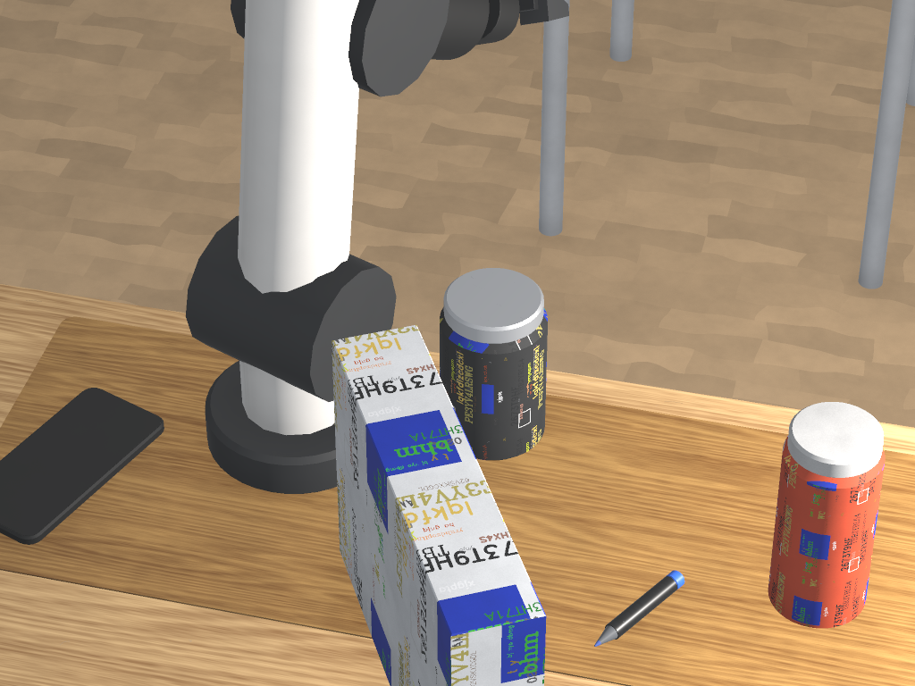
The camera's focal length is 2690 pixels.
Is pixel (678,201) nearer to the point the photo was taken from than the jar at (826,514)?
no
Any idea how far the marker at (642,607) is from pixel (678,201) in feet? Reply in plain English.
Roughly 4.9 ft in a straight line.
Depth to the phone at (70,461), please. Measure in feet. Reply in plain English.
About 6.3 ft from the camera.
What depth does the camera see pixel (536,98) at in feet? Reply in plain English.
The camera is 11.1 ft from pixel (536,98).
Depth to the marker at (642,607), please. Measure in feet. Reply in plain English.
Looks like 5.9 ft.
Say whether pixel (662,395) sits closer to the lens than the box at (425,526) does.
no
